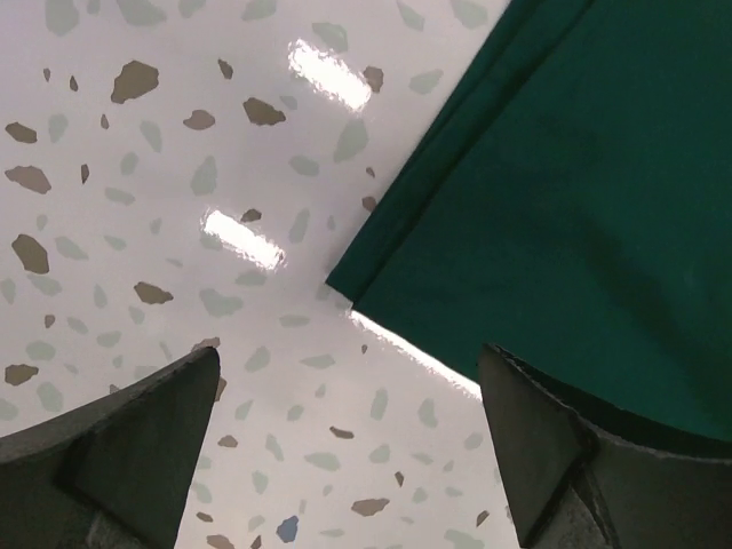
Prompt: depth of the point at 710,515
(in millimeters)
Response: 53 millimeters

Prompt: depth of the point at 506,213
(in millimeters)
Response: 207 millimeters

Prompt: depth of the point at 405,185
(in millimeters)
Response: 205 millimeters

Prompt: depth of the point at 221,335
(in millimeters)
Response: 232 millimeters

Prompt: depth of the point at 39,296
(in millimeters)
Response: 227 millimeters

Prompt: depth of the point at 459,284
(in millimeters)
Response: 218 millimeters

